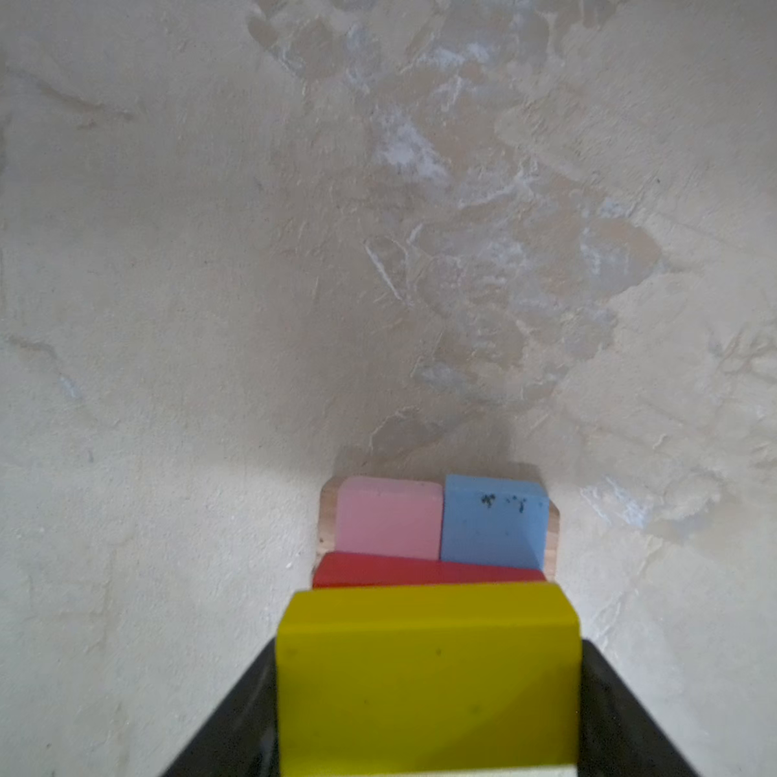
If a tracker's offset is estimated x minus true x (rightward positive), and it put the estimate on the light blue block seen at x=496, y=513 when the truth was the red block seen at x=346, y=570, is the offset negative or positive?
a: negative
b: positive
b
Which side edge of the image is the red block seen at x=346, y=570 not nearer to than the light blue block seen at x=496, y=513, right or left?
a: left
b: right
b
